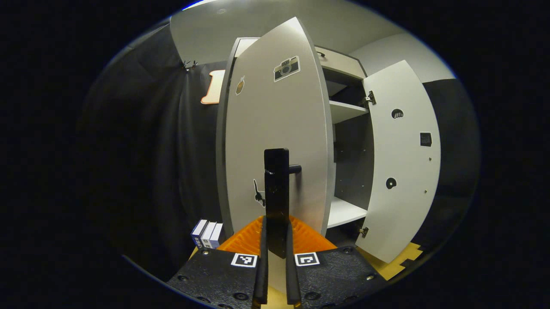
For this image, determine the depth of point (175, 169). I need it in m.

roughly 0.638 m

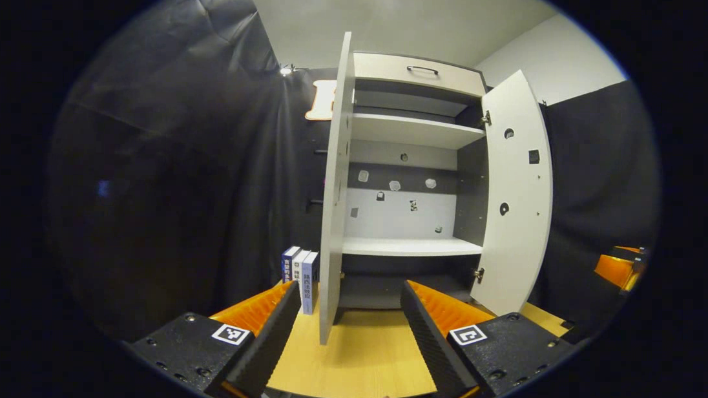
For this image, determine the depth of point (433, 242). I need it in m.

roughly 0.731 m

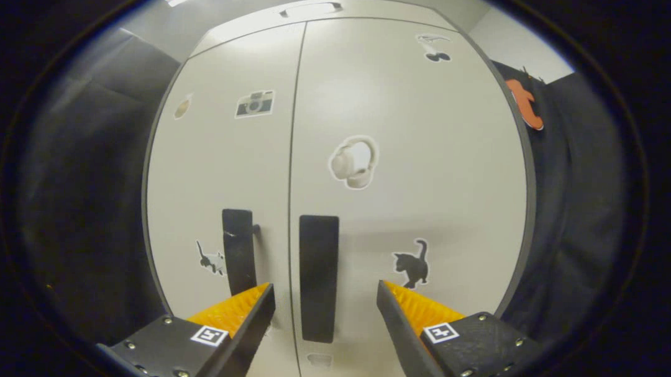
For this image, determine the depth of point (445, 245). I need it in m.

roughly 0.167 m

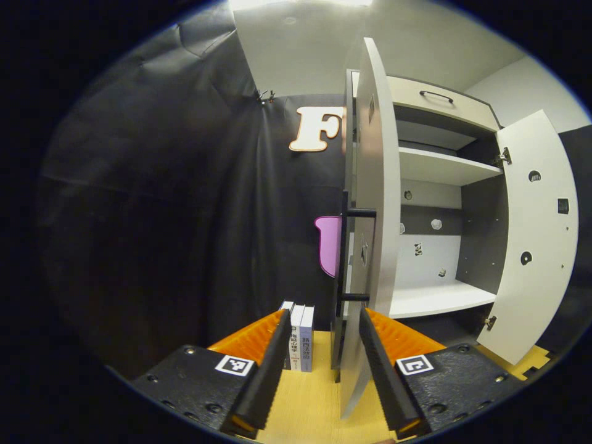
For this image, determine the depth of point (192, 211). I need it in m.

roughly 0.513 m

